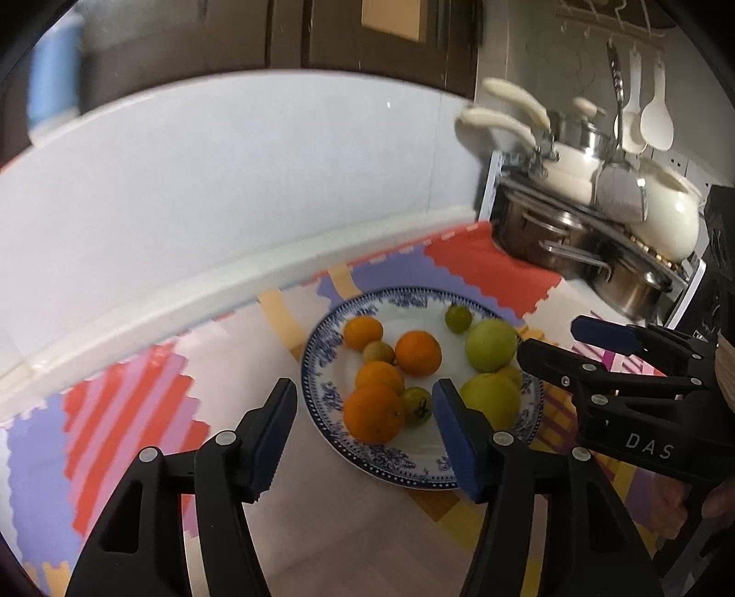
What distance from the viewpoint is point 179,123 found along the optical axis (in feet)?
0.509

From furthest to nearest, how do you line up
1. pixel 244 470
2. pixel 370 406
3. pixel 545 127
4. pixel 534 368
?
pixel 545 127 > pixel 370 406 > pixel 534 368 > pixel 244 470

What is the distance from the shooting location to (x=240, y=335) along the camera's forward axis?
26.1 centimetres

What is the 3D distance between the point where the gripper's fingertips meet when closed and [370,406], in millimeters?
44

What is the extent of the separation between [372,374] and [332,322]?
0.271ft

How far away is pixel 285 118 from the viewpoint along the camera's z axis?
0.691 feet

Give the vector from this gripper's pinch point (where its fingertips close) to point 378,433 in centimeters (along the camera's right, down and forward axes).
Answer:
(0.9, 4.0, 3.4)

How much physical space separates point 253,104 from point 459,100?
296 millimetres

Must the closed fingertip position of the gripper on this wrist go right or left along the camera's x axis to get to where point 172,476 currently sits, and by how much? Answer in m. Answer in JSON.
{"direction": "left", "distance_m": 0.056}

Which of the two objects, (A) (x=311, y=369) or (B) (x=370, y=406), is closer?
(B) (x=370, y=406)

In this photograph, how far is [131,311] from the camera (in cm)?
21.0

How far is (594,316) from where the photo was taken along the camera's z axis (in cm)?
32.2

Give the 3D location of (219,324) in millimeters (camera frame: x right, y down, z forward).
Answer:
(-148, 12, 262)

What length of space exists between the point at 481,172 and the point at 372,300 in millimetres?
342

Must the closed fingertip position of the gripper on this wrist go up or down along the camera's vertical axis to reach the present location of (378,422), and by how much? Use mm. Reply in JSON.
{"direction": "down", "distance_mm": 33}

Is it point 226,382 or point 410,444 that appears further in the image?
point 226,382

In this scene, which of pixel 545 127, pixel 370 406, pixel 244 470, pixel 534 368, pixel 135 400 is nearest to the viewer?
pixel 244 470

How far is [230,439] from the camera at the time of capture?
72 mm

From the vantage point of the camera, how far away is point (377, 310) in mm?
294

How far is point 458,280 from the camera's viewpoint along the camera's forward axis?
36.3 cm

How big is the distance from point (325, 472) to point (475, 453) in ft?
0.447

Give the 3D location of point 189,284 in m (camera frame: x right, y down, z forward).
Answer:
(-0.175, -0.027, 0.244)

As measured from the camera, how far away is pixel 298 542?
0.131m

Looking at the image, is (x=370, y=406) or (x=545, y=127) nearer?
(x=370, y=406)

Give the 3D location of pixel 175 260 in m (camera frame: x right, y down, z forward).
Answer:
(-0.181, -0.050, 0.224)

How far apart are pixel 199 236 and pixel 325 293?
15.1 centimetres

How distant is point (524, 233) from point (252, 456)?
0.457 m
